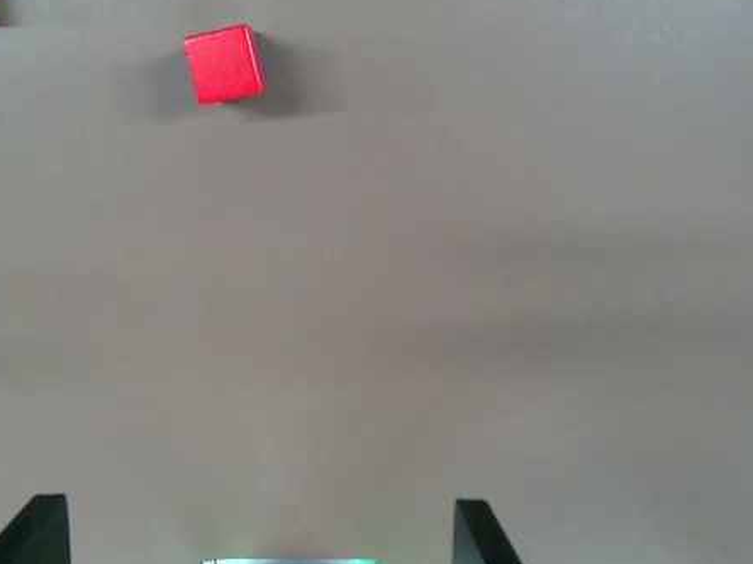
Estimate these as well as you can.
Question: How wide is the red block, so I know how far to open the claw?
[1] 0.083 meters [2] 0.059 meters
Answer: [2]

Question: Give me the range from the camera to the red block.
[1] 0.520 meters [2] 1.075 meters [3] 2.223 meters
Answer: [1]

